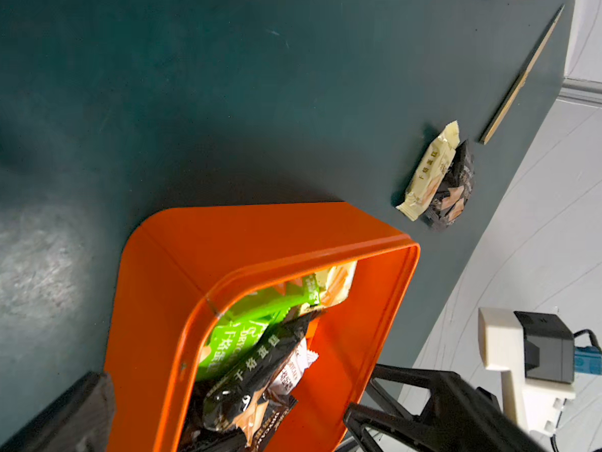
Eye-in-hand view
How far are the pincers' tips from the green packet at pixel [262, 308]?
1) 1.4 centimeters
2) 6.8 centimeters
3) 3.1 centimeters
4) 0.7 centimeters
2

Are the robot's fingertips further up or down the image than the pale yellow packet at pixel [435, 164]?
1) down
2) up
1

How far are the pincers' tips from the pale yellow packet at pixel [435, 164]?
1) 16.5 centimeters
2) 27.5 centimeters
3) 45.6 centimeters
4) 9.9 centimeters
2

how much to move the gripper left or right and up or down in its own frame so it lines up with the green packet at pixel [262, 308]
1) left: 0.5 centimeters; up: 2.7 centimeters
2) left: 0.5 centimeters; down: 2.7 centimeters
2

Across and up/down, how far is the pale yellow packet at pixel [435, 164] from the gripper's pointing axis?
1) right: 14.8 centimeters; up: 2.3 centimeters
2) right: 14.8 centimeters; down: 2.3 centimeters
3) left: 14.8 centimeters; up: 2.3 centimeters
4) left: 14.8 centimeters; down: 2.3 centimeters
2

